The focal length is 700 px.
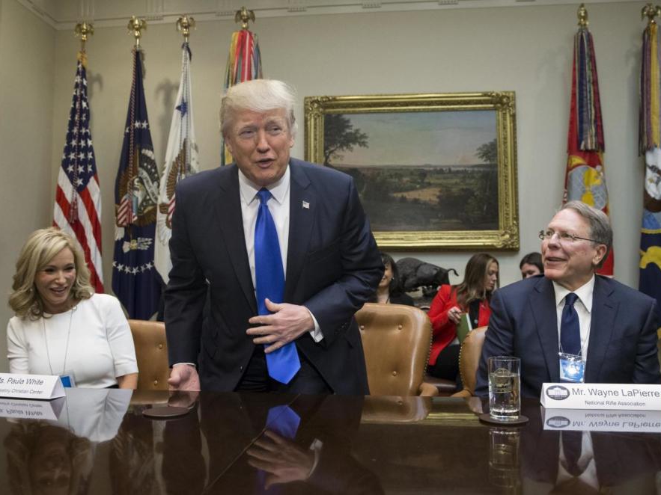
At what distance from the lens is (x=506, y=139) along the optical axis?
6.28 m

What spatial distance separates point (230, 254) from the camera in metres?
2.22

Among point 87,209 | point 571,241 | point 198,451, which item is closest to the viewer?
point 198,451

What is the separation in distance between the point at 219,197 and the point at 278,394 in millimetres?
731

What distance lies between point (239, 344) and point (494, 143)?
184 inches

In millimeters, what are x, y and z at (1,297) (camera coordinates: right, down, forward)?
(-2798, 430, 5927)

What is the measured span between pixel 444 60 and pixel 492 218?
1.54 metres

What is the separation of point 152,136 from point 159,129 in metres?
0.10

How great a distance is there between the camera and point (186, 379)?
2.20 m

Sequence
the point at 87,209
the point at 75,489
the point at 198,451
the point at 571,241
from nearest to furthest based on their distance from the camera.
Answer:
the point at 75,489
the point at 198,451
the point at 571,241
the point at 87,209

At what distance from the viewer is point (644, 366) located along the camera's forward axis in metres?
2.36

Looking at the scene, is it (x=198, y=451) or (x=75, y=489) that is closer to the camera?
(x=75, y=489)

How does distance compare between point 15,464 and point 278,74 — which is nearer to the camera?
point 15,464

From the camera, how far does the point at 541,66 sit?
6364 millimetres

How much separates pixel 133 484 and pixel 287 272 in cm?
117

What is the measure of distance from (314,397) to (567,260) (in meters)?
1.15

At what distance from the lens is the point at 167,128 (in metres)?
6.76

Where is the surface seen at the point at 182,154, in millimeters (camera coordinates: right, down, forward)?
(-1307, -822, 6156)

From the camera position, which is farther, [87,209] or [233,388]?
[87,209]

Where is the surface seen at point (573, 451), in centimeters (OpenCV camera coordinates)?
(45, 38, 130)

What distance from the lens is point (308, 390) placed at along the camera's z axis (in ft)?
7.04

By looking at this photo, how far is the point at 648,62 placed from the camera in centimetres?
588

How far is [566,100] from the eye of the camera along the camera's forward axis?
6.35 metres
